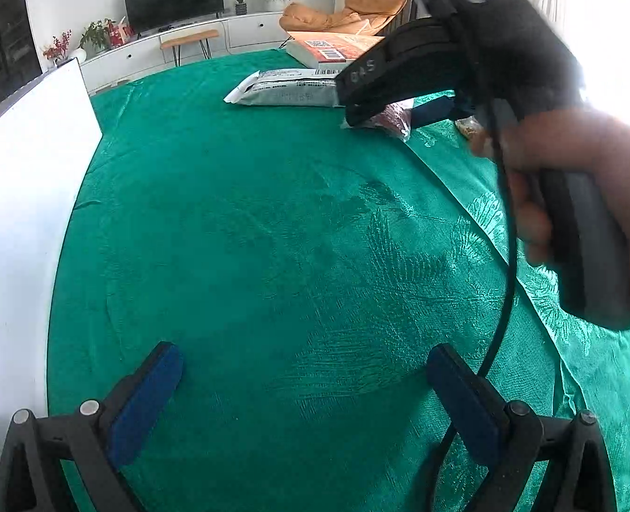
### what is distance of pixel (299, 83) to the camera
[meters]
The camera is 0.23 m from pixel (299, 83).

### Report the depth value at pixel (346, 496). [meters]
Approximately 0.08 m.

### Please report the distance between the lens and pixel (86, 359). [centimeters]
Somewhere near 10 cm.

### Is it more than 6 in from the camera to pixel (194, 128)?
Yes.

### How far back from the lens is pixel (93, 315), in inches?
Its depth is about 4 in.

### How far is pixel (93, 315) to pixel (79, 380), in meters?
Just about 0.04 m.

